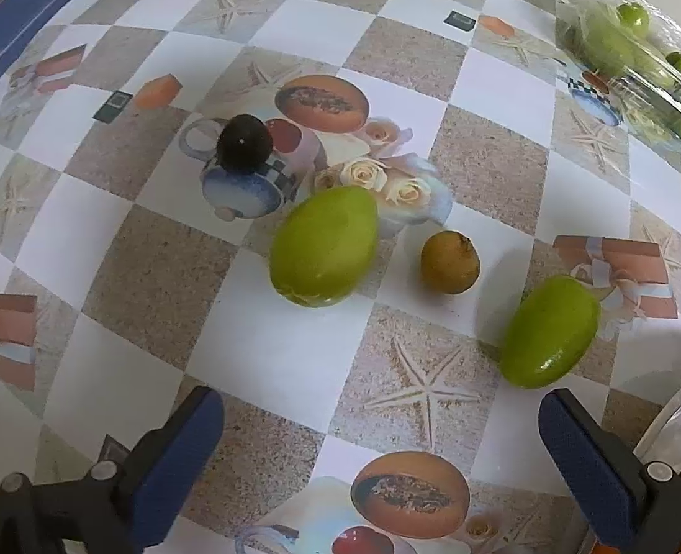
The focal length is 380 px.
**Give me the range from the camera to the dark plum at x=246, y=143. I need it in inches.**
6.3 inches

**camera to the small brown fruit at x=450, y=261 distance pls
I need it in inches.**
5.9 inches

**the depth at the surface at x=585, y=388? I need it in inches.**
6.1 inches

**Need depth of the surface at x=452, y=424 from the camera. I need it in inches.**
5.9 inches

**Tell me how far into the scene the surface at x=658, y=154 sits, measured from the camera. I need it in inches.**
7.9 inches

